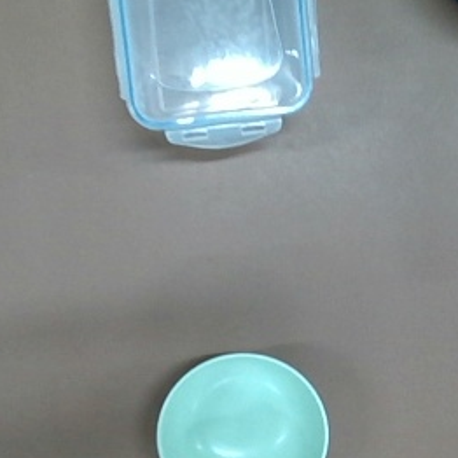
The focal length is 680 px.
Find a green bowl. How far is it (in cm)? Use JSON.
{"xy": [243, 422], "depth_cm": 57.4}
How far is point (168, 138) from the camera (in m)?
0.493
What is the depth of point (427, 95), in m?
0.533
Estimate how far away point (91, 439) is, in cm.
58.1
